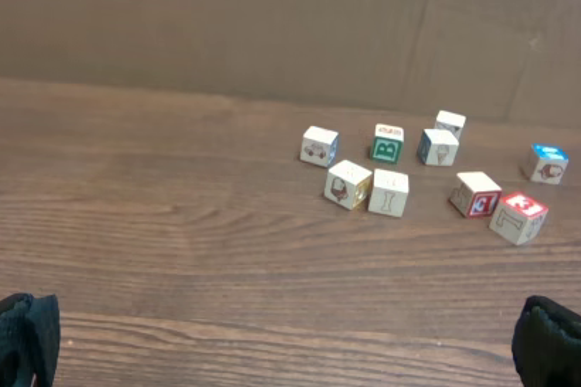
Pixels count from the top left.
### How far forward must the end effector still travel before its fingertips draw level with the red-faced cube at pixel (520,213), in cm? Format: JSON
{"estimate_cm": 25.7}

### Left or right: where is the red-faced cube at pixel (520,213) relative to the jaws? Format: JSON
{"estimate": "right"}

